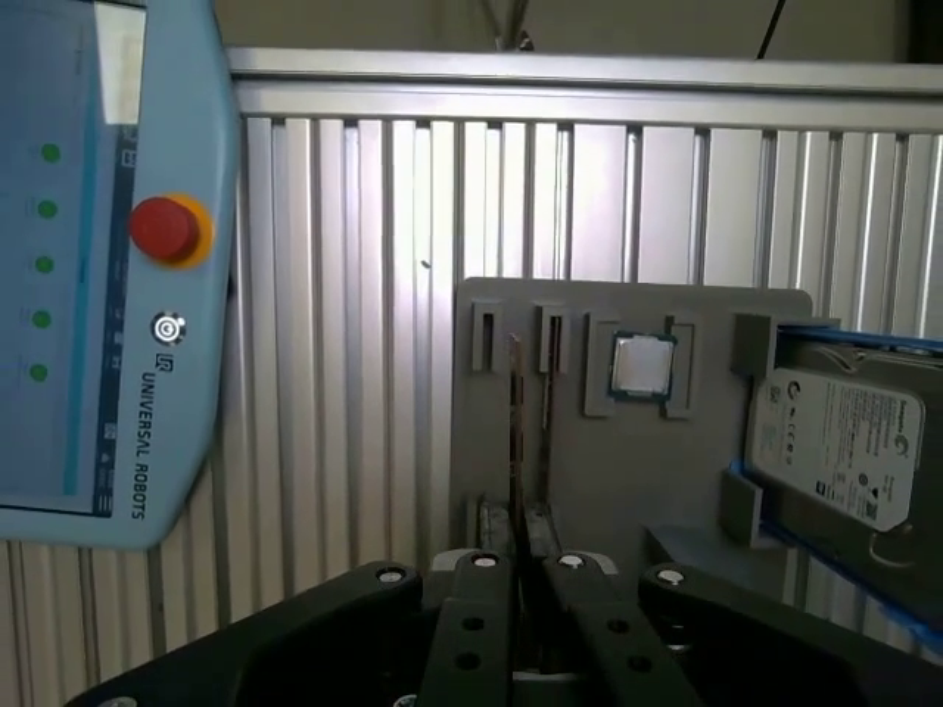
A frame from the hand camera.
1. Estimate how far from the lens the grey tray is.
~13.4 inches.
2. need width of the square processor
~1.3 inches.
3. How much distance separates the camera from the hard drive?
~10.4 inches.
